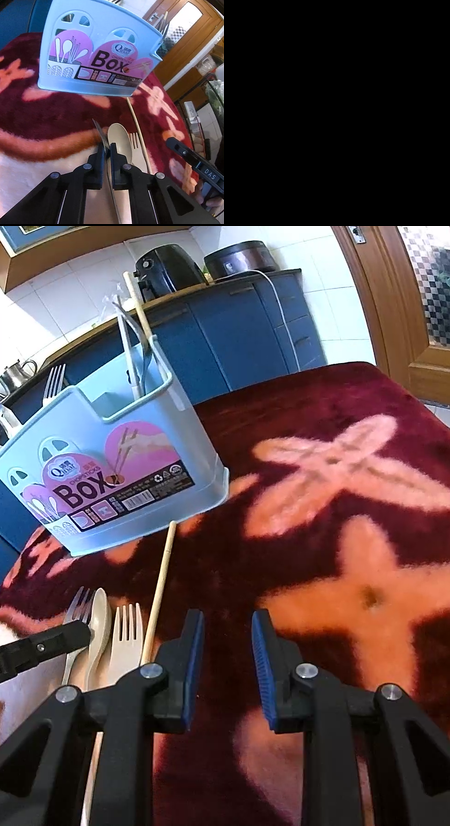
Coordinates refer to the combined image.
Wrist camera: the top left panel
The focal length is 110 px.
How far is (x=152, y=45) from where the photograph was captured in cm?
12.3

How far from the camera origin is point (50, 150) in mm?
93

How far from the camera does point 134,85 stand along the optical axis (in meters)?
0.199

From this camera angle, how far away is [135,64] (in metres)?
0.150

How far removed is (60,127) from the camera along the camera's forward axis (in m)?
0.113

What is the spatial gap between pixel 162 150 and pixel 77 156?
0.152 metres

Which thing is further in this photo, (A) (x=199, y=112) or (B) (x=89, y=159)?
(A) (x=199, y=112)

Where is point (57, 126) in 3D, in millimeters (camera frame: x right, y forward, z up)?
(-63, 112, -16)

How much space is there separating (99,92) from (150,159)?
13.8cm

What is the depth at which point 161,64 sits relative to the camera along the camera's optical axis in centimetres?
131.9

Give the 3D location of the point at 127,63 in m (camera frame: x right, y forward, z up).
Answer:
(0.022, 0.142, 0.071)

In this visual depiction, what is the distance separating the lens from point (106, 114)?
0.517ft

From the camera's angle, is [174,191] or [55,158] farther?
[55,158]

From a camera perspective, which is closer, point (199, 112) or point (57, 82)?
point (57, 82)

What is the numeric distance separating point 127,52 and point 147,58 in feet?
0.126

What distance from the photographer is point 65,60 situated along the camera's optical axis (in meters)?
0.112

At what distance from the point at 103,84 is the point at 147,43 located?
0.308 ft
